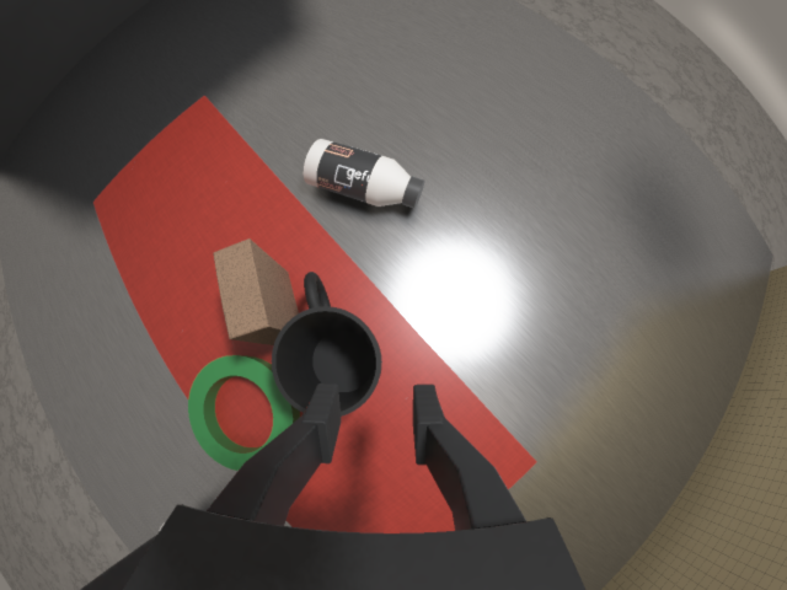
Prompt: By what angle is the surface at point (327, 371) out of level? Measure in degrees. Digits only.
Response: 0

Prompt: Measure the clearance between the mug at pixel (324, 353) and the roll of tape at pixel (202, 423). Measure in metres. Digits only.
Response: 0.021

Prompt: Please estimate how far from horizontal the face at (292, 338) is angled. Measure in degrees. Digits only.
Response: 88

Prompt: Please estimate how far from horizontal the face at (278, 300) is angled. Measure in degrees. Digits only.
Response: 90

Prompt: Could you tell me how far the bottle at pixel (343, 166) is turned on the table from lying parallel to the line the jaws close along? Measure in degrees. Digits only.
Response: 22

